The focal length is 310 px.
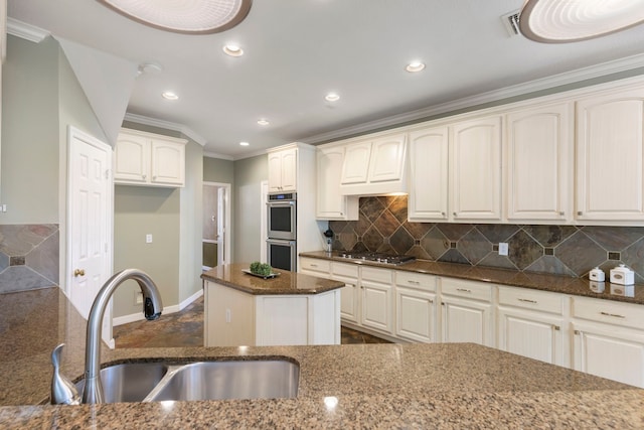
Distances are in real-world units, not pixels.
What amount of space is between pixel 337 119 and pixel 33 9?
2.89 meters

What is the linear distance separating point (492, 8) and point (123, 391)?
2.65 m

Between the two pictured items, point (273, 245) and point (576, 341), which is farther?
point (273, 245)

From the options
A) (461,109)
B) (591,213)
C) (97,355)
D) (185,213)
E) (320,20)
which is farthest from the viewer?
(185,213)

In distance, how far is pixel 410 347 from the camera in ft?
3.72

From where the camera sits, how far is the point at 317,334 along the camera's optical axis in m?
2.30

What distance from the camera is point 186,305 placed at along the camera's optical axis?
4551 millimetres

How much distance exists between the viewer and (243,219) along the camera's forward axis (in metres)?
6.05

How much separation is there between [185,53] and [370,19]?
142 cm

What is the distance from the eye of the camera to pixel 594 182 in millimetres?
2363

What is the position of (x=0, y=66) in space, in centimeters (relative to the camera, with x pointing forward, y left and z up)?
(167, 176, 81)

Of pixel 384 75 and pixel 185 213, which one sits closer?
pixel 384 75

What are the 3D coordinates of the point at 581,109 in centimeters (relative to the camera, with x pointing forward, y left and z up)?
(242, -205, 84)

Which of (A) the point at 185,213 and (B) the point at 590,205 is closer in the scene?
(B) the point at 590,205

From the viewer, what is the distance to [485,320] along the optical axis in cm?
269

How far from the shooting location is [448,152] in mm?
3156

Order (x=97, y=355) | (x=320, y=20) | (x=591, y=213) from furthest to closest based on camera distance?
(x=591, y=213)
(x=320, y=20)
(x=97, y=355)

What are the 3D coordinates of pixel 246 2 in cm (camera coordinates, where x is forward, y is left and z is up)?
(146, 36, 102)

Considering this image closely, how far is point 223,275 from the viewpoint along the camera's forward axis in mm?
2654

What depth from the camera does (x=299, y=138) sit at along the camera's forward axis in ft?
16.3

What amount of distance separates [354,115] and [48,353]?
11.5 ft

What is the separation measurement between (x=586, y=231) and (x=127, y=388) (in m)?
3.38

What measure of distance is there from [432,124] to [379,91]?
0.69 m
